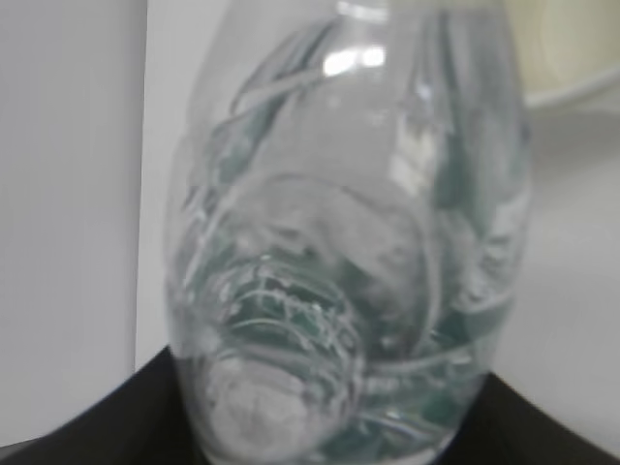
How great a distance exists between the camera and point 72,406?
0.36 metres

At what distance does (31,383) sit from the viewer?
34.5cm

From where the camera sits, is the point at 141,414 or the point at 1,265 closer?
the point at 141,414

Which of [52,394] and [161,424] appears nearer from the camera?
[161,424]

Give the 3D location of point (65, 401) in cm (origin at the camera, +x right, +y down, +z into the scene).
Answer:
(-18.5, 13.6, 35.8)

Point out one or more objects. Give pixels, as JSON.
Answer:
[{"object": "bottle", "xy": [350, 243]}]

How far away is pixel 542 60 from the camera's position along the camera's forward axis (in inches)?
8.16

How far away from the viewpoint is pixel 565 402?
190 mm

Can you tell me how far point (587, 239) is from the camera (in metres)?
0.19

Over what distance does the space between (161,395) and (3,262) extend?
324 millimetres

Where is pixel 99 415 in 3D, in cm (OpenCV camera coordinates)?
(-3.4, 3.1, 7.6)

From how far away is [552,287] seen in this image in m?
0.20

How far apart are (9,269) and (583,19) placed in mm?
380

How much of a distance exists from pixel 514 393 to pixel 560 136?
147 millimetres

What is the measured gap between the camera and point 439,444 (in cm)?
10.3

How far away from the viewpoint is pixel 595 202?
0.620 ft

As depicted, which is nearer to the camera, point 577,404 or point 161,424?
point 161,424
